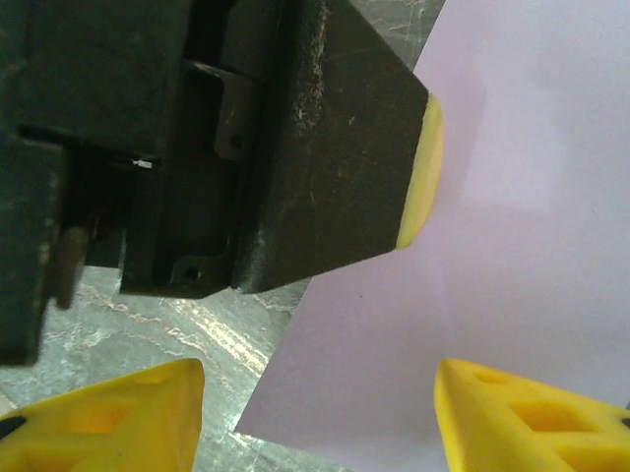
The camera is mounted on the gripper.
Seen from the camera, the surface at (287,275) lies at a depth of 74 millimeters.
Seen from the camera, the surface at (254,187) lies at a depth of 73 millimeters.
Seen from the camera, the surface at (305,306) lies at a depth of 133 millimeters.
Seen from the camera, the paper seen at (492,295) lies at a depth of 120 millimeters.
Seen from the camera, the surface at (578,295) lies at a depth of 115 millimeters.
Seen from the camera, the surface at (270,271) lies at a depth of 72 millimeters.
